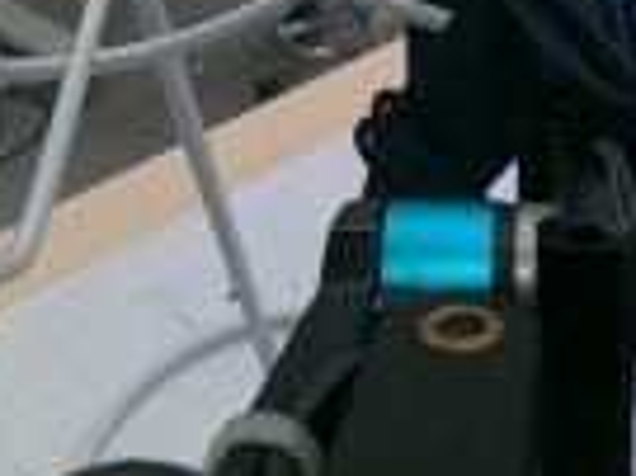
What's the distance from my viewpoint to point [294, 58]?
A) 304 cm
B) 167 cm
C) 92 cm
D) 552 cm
B
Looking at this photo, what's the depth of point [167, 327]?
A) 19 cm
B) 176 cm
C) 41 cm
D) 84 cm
C
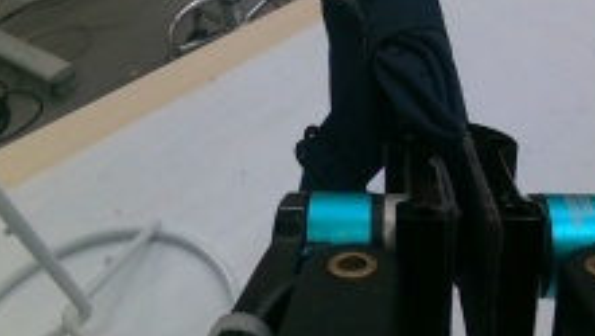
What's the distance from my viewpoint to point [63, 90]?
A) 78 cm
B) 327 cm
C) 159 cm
C
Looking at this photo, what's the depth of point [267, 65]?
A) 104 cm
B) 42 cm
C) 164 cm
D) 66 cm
B
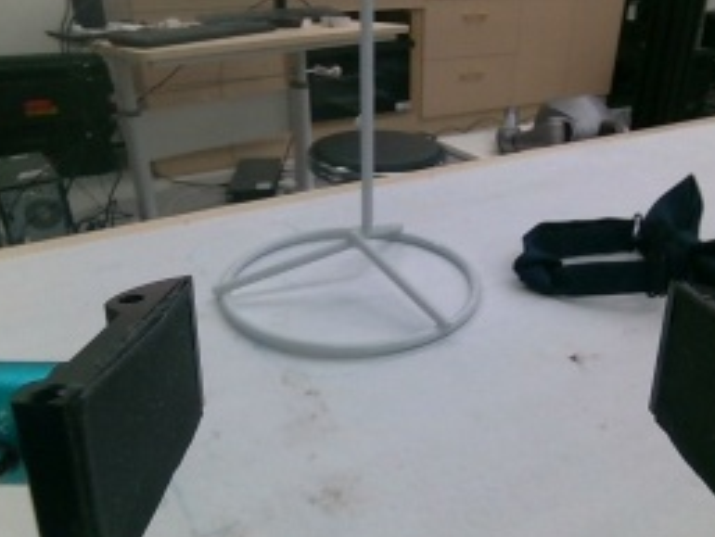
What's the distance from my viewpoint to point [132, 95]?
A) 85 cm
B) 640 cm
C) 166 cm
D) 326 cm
C
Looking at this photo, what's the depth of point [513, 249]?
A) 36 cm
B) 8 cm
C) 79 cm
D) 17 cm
A
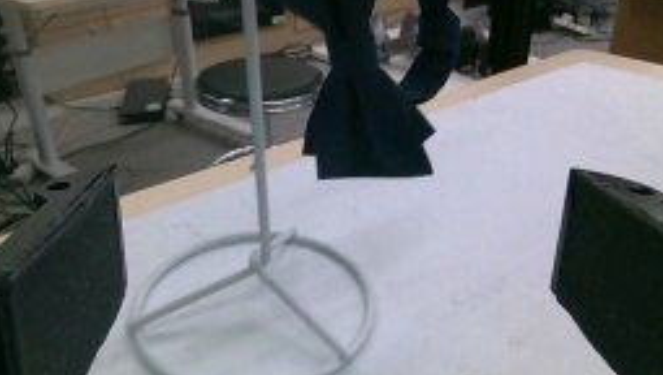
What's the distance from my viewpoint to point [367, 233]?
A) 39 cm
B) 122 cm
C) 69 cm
A
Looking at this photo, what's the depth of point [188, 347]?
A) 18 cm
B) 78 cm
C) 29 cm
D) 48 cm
C
